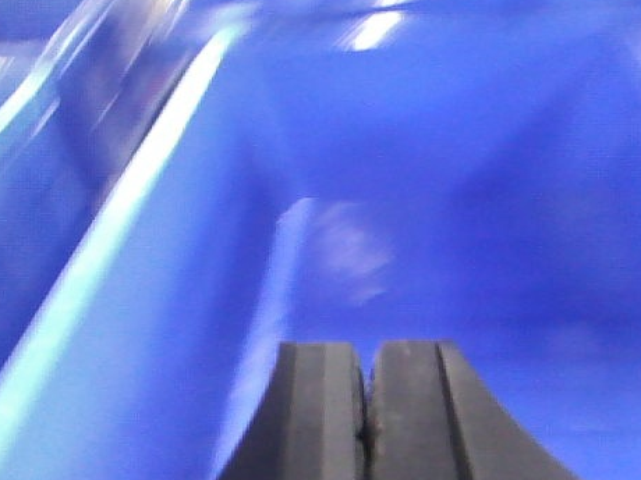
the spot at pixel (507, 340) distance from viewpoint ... 48.6 cm
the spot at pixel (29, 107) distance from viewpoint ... 52.0 cm
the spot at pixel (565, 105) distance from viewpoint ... 56.0 cm
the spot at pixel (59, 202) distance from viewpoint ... 55.9 cm
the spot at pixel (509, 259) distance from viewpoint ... 55.3 cm
